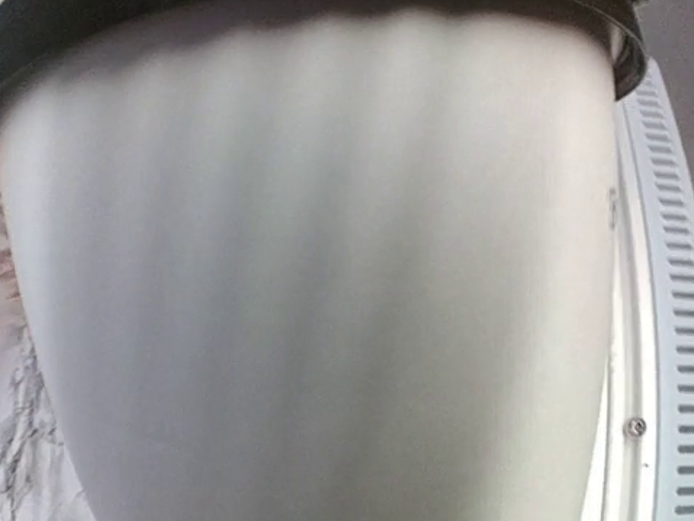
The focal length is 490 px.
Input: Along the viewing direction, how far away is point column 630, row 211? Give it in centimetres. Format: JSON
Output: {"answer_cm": 26.1}
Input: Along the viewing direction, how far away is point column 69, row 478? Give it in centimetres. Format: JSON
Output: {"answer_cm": 26.3}
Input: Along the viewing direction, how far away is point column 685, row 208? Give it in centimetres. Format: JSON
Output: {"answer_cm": 25.3}
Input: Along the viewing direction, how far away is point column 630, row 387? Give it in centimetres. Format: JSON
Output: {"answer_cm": 21.7}
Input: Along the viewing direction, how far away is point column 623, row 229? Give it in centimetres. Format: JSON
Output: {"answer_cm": 25.8}
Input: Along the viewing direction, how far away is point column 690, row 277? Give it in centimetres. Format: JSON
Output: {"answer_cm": 23.4}
